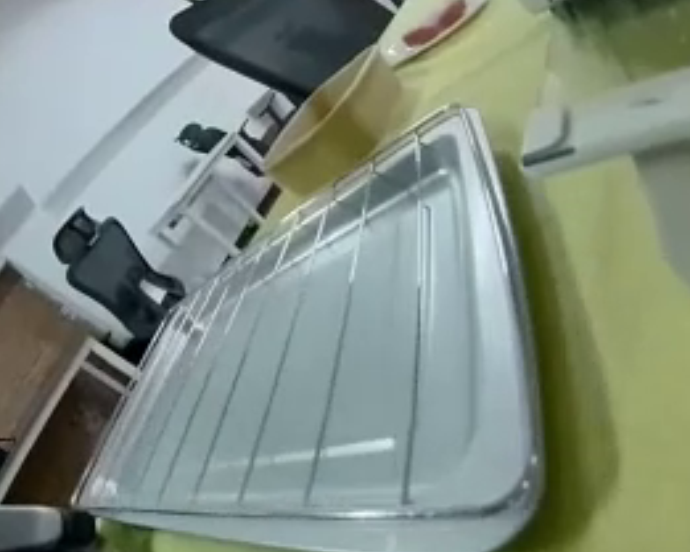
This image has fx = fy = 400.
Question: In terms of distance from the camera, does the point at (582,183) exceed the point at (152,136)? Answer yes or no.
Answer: No

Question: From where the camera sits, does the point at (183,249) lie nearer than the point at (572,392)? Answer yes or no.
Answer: No

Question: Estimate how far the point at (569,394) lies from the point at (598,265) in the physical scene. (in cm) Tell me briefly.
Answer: Looks like 4.6 cm.

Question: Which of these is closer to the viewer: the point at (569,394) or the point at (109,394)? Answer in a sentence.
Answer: It's the point at (569,394).

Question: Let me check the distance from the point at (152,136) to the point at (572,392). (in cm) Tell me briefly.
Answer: Just about 362.2 cm.

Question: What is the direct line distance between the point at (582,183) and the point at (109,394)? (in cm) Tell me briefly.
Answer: Roughly 262.0 cm.

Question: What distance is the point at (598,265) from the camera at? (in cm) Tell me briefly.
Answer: About 12.8 cm.

